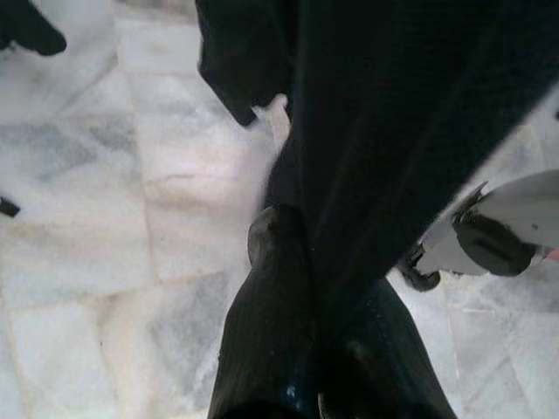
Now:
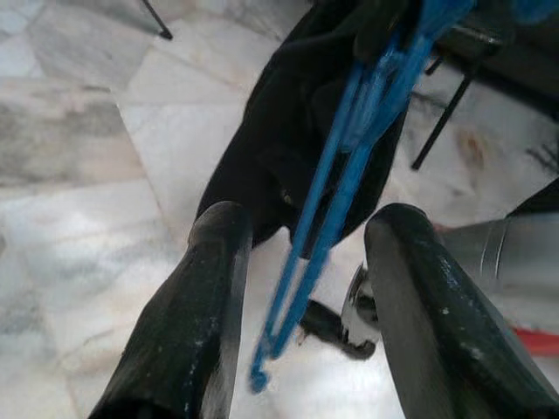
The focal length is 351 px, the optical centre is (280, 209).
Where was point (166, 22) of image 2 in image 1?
out of view
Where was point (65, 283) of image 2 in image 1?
[161, 117]
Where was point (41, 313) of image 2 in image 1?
[135, 138]
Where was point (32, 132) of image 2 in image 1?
out of view
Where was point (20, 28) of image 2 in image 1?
out of view
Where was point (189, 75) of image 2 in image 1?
out of view
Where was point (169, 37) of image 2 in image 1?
out of view
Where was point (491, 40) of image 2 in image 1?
out of view
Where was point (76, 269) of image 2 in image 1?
[174, 107]
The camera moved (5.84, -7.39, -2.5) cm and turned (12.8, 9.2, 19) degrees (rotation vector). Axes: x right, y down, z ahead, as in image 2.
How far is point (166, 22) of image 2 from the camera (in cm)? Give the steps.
Same point in image 1: out of view, so can't triangulate
Depth ~ 103.2 cm
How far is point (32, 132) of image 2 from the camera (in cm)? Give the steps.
Same point in image 1: out of view, so can't triangulate
Depth ~ 81.2 cm
